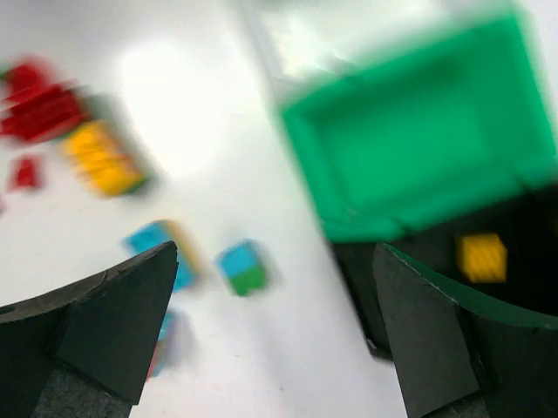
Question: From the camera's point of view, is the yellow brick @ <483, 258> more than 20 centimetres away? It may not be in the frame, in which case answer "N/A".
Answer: Yes

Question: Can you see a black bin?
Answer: Yes

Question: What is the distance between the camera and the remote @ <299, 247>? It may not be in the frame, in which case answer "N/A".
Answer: N/A

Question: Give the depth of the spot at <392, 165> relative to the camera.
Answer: Looks like 31.3 centimetres.

